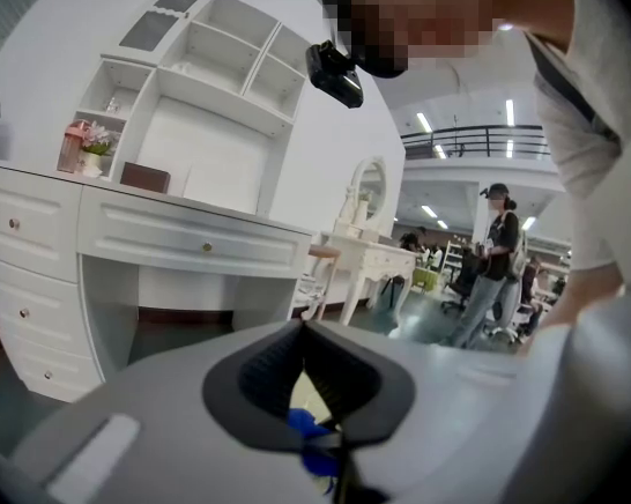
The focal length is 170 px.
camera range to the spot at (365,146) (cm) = 144
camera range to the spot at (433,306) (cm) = 275
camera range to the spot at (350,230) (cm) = 138
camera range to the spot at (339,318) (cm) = 169
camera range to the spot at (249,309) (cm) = 87
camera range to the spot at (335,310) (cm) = 181
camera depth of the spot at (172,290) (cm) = 80
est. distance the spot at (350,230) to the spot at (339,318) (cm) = 89
